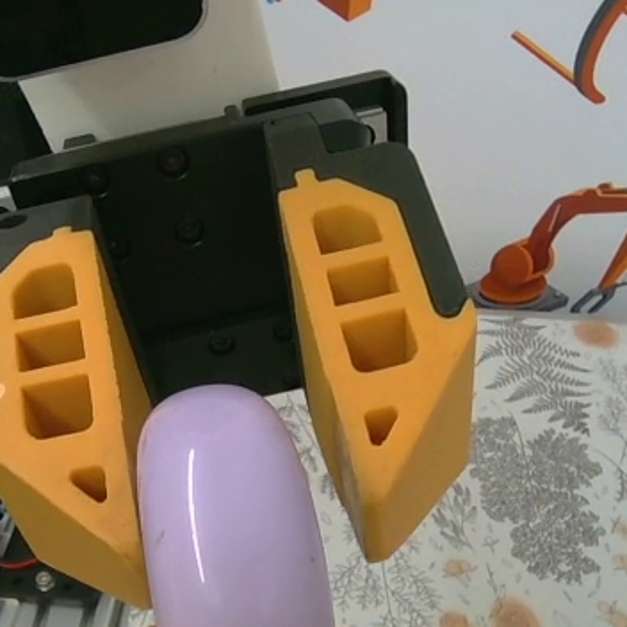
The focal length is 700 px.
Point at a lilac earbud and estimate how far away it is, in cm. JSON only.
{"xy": [232, 535], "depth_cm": 7.3}
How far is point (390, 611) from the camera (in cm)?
45.5
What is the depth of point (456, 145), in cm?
63.9
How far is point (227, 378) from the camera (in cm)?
17.1
